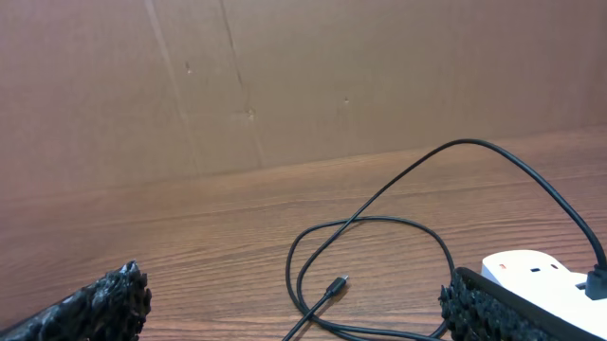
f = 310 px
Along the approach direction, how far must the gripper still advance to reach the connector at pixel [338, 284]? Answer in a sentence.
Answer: I'd say 0.168 m.
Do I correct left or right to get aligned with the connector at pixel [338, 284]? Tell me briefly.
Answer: Right for the connector at pixel [338, 284].
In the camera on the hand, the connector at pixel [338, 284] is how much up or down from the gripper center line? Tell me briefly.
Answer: Roughly 0.170 m down.
